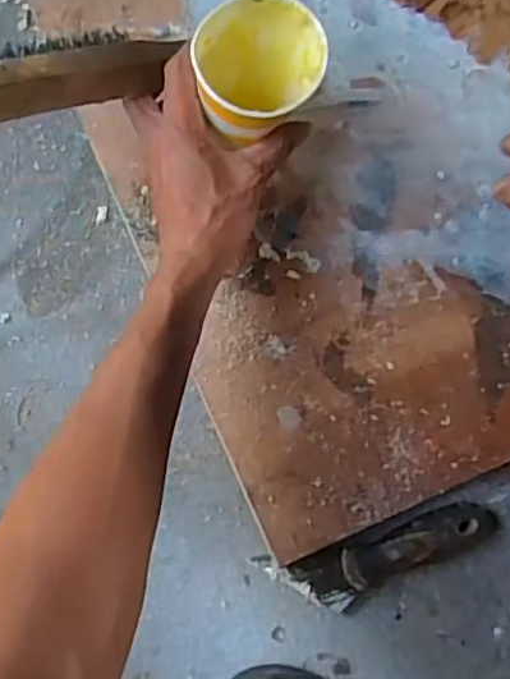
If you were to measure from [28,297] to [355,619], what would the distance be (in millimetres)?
342

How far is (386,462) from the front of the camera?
545mm

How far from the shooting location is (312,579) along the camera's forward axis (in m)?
0.55

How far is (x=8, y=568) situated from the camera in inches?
11.09

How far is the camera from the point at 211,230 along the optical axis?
42.7 cm

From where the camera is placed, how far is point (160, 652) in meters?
0.53

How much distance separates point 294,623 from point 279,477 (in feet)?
0.36

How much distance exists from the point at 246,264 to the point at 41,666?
340 millimetres

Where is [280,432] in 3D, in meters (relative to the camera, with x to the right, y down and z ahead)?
(0.017, 0.067, 0.536)

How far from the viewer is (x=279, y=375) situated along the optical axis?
1.771ft

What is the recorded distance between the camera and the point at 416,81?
1.919 feet

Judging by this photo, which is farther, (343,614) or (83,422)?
(343,614)

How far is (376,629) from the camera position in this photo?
0.55m

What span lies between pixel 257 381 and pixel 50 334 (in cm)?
16.2

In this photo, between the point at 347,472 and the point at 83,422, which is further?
the point at 347,472

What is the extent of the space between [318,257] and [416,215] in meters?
0.08

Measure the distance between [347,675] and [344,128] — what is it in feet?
1.33

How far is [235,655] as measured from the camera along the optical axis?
0.54 metres

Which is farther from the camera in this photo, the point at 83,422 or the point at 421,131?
the point at 421,131

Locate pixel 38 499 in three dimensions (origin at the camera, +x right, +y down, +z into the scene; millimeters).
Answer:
(-93, 68, 305)

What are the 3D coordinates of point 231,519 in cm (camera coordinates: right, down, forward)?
(-1.9, 13.4, 54.8)
